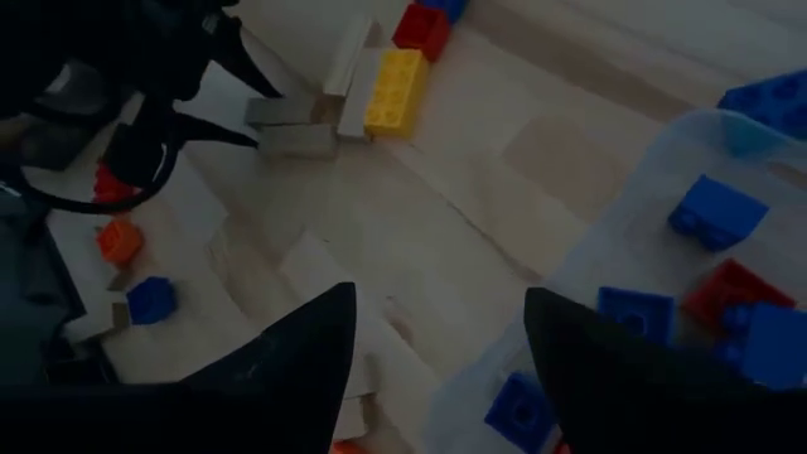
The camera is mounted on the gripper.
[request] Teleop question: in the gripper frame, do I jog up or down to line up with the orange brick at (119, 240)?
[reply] down
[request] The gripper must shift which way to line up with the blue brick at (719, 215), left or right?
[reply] right
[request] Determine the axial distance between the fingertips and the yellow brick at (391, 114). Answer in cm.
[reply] 21.9
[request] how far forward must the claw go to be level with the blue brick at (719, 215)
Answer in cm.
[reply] 9.2
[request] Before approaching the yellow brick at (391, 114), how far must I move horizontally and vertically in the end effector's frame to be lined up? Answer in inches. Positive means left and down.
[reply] [+0.9, -1.2]
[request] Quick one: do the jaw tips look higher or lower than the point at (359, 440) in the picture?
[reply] higher
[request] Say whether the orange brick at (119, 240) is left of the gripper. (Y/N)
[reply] Y
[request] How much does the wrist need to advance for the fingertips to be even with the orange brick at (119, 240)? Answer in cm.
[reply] 27.3
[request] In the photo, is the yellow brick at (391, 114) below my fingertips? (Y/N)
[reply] N
